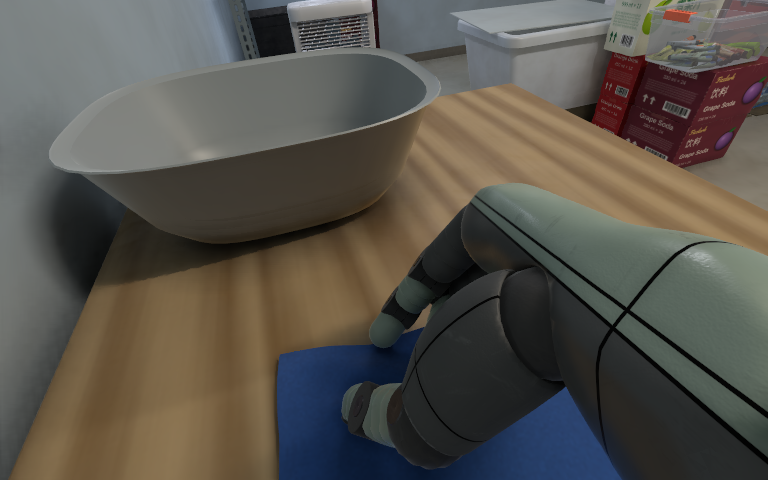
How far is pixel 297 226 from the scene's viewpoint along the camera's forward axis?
308 mm

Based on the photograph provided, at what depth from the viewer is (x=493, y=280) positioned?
0.314 feet

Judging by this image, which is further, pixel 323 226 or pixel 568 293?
pixel 323 226

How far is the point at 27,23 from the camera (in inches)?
12.57

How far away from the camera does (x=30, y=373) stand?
233 millimetres

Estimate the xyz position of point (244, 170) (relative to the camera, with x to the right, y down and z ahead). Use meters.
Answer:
(-0.091, -0.046, 0.238)

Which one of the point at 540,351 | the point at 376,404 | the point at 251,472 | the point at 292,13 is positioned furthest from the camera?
the point at 292,13

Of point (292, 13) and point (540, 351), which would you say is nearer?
point (540, 351)

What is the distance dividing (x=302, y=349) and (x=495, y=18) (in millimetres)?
2220

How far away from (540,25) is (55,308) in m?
2.071

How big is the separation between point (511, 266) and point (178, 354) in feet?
0.732

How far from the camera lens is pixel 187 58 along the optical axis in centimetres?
90.4

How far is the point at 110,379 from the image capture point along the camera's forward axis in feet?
0.734

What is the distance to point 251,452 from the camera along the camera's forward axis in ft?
0.608

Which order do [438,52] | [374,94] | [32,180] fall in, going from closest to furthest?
[32,180]
[374,94]
[438,52]

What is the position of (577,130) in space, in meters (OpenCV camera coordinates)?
(0.231, -0.131, 0.434)

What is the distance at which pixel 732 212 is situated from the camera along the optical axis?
299mm

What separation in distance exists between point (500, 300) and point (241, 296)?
0.733 ft

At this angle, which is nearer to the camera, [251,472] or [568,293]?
[568,293]

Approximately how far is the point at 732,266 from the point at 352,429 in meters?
0.136

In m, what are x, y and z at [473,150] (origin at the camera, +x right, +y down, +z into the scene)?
(0.102, -0.102, 0.415)

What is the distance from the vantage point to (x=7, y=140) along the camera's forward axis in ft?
0.863

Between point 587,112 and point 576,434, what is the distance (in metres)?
2.324
